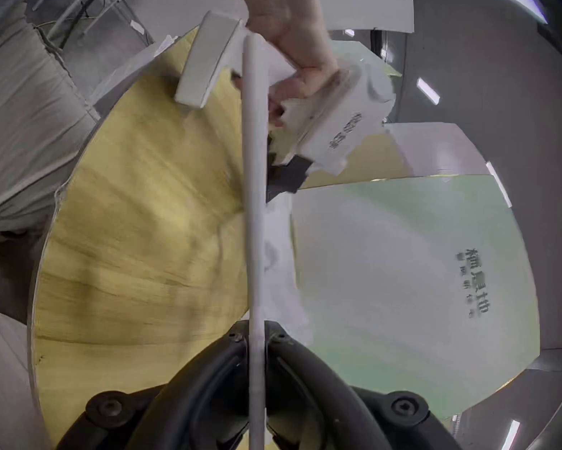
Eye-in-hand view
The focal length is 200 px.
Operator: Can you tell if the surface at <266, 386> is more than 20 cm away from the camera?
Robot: No
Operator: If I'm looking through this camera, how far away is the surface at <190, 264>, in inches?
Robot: Roughly 5.8 in
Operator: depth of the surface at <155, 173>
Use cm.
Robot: Roughly 12.0 cm
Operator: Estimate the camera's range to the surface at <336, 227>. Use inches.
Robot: Roughly 33.7 in
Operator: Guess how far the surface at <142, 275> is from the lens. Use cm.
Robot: Roughly 9.6 cm
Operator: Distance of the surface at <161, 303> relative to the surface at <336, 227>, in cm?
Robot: Roughly 81.0 cm
